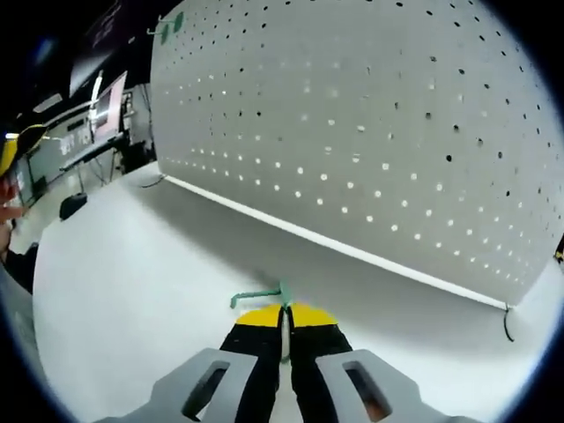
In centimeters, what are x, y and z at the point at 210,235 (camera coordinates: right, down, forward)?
(-8.6, 2.1, 20.3)

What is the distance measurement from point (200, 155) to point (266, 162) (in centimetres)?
12.0

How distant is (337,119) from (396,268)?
15.8 centimetres

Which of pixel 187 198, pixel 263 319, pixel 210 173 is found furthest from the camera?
pixel 187 198

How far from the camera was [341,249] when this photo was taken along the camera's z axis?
7.61 inches

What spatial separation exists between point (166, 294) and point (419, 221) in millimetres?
235

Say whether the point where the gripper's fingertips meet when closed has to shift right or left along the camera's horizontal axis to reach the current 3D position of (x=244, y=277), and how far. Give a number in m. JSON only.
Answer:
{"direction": "left", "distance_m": 0.048}

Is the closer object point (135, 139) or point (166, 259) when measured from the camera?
point (166, 259)

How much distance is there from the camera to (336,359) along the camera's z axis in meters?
0.051

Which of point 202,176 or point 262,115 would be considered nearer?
point 262,115

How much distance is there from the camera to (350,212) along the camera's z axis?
16.9 centimetres

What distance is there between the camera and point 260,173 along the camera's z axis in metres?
0.201

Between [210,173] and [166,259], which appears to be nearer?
[166,259]

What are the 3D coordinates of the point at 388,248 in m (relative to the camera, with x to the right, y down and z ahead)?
(0.103, 0.031, 0.163)

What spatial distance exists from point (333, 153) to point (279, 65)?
0.098m

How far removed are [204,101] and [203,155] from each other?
0.078 meters

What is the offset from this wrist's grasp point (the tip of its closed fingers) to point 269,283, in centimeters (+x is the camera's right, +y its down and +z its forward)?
(-2.5, 0.3, 2.9)

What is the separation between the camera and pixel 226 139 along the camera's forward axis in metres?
0.202

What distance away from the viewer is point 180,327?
109 millimetres

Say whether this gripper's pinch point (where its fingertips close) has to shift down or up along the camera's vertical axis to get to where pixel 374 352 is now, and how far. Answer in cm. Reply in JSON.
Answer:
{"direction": "down", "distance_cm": 4.6}

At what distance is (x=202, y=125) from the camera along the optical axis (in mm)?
212

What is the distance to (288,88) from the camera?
0.453 feet

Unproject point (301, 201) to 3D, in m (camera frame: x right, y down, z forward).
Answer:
(0.018, -0.017, 0.191)

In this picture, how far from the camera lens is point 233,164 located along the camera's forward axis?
8.48 inches

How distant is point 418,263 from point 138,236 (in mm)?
330

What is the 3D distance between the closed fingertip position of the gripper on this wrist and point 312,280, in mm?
36

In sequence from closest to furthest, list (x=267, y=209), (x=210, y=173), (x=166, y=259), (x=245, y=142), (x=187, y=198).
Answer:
(x=166, y=259), (x=245, y=142), (x=267, y=209), (x=210, y=173), (x=187, y=198)
